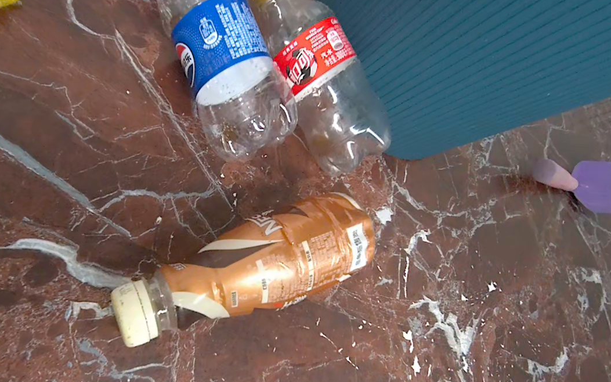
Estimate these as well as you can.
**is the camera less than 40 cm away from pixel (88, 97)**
Yes

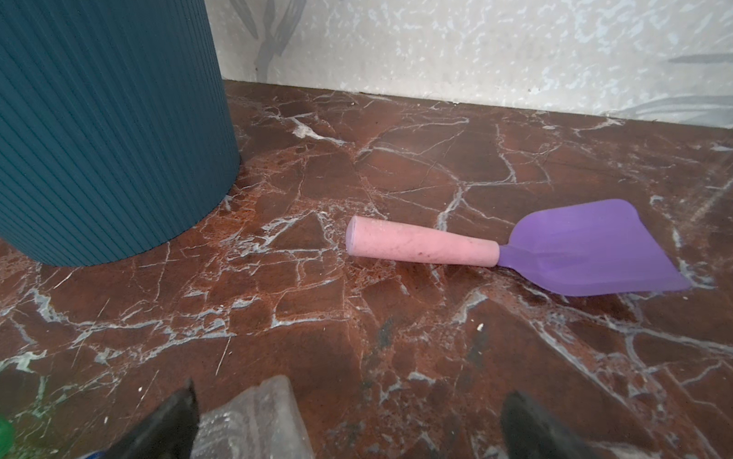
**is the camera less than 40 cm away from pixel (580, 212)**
Yes

